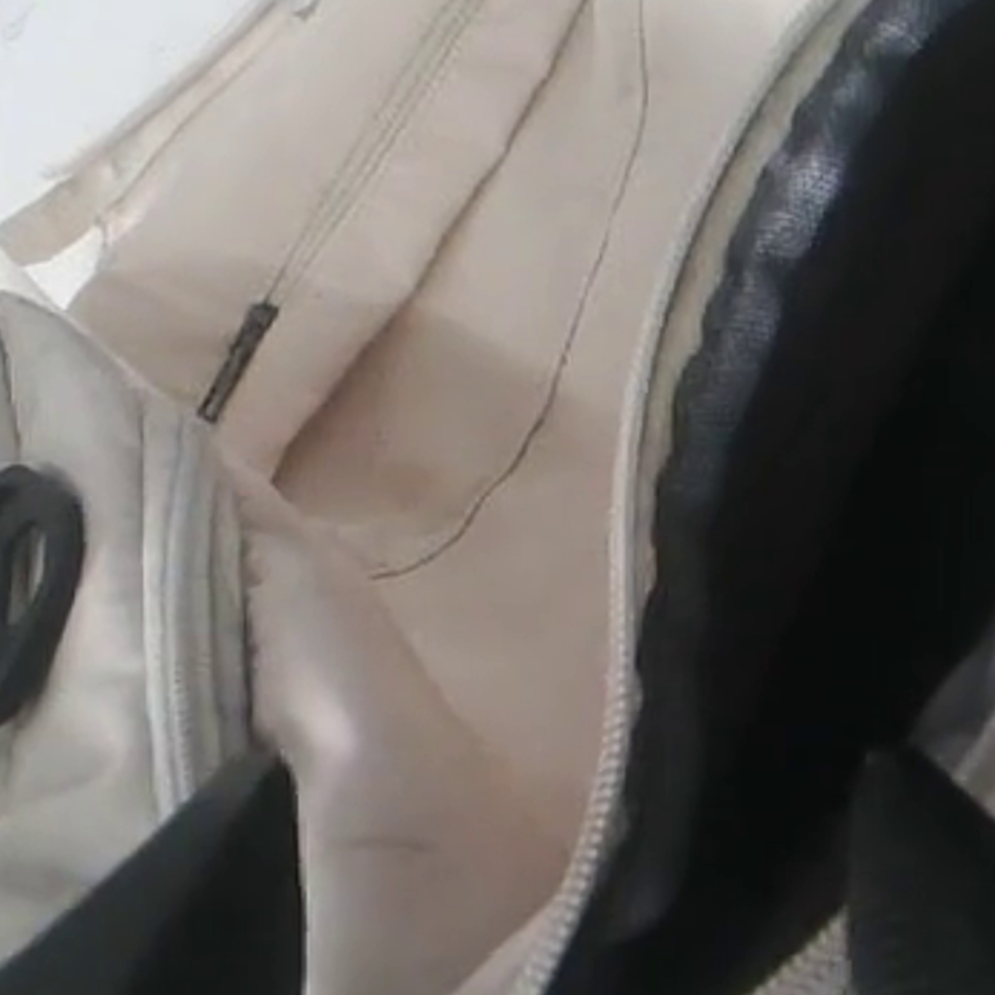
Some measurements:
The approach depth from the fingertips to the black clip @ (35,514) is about 123 millimetres.
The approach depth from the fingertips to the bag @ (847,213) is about 81 millimetres.
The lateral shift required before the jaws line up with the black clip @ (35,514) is 90 millimetres left.
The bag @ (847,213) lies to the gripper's right.
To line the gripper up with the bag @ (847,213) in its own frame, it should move 36 millimetres right and 40 millimetres up.
